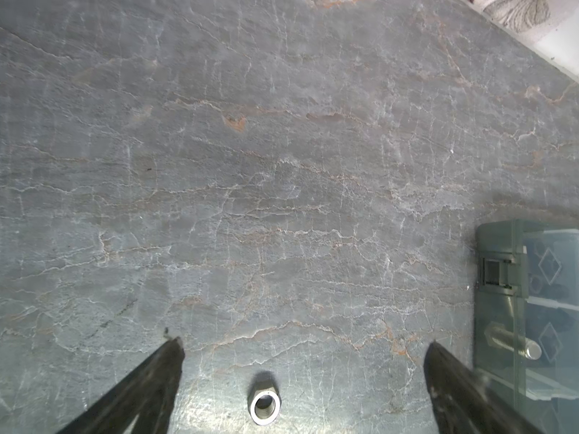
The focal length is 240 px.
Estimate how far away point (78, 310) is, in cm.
17.2
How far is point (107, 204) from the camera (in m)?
0.18
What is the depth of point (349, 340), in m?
0.22
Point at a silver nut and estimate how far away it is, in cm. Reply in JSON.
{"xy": [264, 400], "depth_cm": 19.9}
